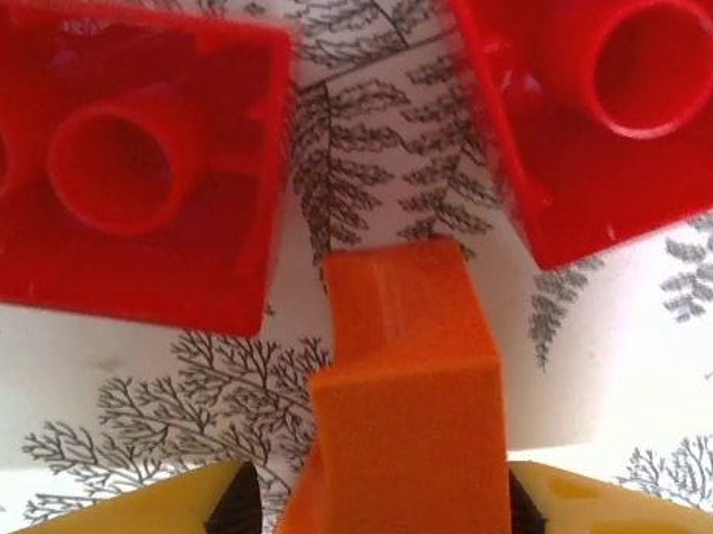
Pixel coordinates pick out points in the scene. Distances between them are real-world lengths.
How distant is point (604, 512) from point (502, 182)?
41 millimetres

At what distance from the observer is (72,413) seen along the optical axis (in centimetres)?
9.9

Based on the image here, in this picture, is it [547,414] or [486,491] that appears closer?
[486,491]

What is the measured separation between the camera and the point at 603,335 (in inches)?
3.66

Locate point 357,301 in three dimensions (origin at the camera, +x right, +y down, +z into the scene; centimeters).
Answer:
(0.0, 0.4, 7.3)

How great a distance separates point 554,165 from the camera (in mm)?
61

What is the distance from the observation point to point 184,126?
0.060m

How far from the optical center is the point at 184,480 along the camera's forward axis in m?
0.083

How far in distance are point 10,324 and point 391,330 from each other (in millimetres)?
62

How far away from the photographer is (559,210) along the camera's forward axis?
0.061 meters

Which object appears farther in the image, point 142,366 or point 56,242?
point 142,366

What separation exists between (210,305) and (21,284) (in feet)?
0.064

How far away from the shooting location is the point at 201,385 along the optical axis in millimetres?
97

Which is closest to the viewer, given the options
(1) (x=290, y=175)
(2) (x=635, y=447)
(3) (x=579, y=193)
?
(3) (x=579, y=193)

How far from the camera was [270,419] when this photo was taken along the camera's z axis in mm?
99

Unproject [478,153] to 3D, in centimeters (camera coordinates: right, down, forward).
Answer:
(1.6, -1.5, 8.1)

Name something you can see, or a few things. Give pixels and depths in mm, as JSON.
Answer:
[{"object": "orange lego", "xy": [407, 407], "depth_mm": 58}]
